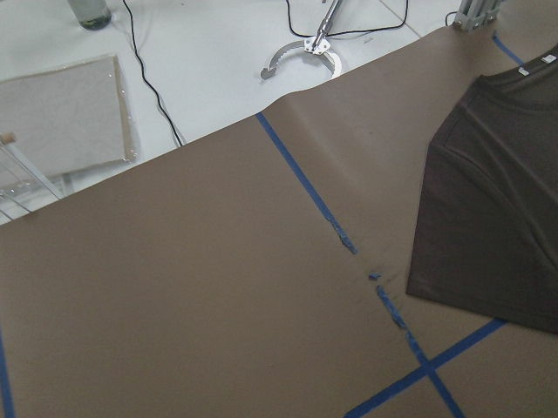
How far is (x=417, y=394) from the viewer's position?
1.359ft

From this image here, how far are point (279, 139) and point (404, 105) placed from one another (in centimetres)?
19.1

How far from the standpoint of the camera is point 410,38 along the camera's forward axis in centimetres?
81.1

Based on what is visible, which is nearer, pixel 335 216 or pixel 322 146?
pixel 335 216

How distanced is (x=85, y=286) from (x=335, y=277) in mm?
297

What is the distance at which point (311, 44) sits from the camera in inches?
30.71

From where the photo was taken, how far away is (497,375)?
1.375 feet

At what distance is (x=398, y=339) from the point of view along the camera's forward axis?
441mm

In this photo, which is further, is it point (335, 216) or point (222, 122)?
point (222, 122)

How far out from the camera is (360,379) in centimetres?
42.3

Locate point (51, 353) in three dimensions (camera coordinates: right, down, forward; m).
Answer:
(-0.252, 0.157, 0.448)

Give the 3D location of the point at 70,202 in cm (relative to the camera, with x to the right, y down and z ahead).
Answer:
(-27.7, -1.2, 53.8)

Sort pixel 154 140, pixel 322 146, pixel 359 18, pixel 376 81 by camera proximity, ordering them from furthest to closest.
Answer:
pixel 359 18 → pixel 154 140 → pixel 376 81 → pixel 322 146

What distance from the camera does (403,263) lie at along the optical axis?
480 millimetres

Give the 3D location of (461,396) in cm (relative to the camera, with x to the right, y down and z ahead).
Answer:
(18.5, 18.9, 41.1)

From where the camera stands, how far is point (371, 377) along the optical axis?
1.389ft

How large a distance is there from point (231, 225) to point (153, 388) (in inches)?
7.95

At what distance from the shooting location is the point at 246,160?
557 mm

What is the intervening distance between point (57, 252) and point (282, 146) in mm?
321

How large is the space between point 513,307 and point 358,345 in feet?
0.588

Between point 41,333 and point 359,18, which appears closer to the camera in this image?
point 41,333

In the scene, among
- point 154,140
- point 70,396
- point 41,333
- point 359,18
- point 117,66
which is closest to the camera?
point 70,396

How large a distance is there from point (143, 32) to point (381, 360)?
78.1cm
